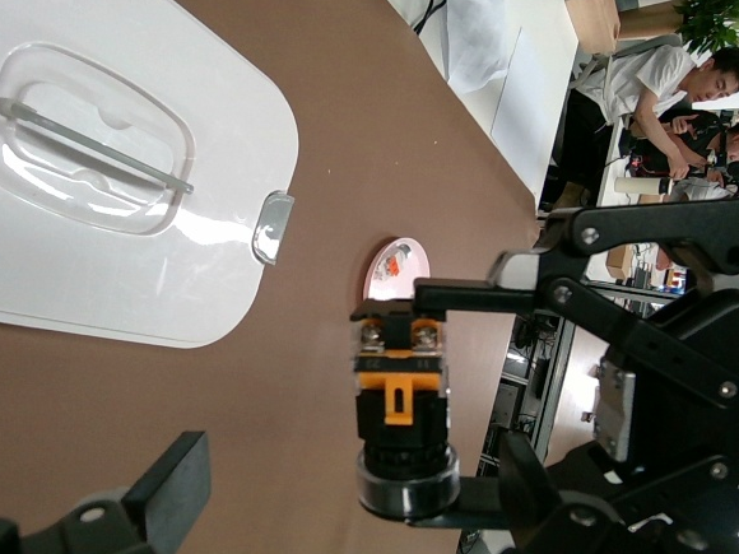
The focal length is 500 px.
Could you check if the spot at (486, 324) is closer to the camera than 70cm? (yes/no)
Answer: no
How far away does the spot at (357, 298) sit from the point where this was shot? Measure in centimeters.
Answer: Estimated at 79.5cm.
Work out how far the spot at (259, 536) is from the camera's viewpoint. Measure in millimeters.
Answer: About 701mm from the camera.
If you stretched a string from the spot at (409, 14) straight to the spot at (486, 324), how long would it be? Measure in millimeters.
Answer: That's roughly 725mm.
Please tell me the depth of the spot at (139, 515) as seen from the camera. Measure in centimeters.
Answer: About 11.5cm.
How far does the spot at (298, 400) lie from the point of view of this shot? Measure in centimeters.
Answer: I'd estimate 72.2cm.
